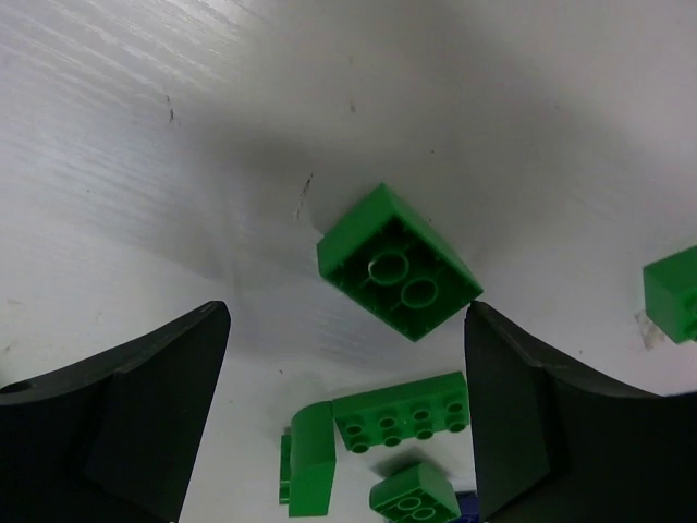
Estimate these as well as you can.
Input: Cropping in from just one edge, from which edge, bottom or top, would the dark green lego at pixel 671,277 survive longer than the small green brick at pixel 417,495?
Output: Bottom.
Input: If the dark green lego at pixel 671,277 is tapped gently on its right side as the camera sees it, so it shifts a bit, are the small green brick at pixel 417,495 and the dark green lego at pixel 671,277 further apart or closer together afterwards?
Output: Closer together.
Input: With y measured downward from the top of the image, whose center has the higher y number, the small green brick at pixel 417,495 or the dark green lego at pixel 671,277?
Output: The small green brick.
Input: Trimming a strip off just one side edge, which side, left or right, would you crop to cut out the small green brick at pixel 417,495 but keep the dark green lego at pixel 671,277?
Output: Left.
